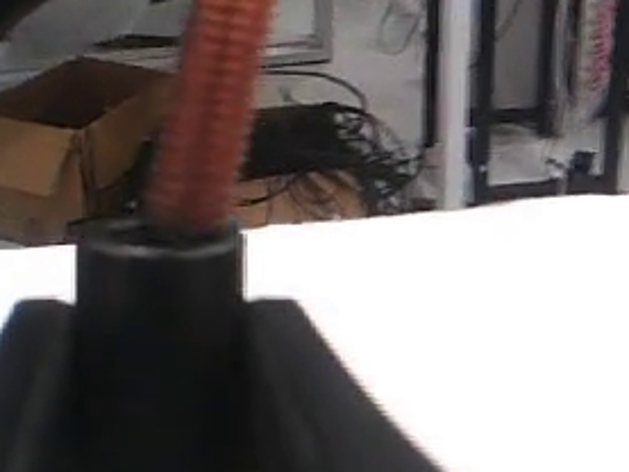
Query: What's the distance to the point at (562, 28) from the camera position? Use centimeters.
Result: 236.8 centimeters.
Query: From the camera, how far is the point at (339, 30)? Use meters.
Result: 3.064 meters.
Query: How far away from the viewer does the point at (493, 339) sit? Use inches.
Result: 23.1 inches.
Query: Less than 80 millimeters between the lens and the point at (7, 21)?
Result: Nope.
